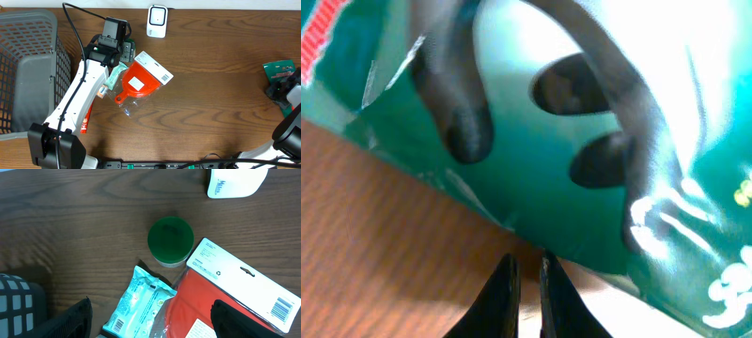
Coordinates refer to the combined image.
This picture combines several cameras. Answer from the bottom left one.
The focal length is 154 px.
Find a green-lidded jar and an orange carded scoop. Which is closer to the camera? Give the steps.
Green-lidded jar: at (170, 240), depth ≈ 21.3 cm
Orange carded scoop: at (235, 284), depth ≈ 25.9 cm
Depths: 21.3 < 25.9
Answer: green-lidded jar
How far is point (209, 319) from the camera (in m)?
0.245
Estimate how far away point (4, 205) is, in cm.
36.4
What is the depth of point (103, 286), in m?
0.294
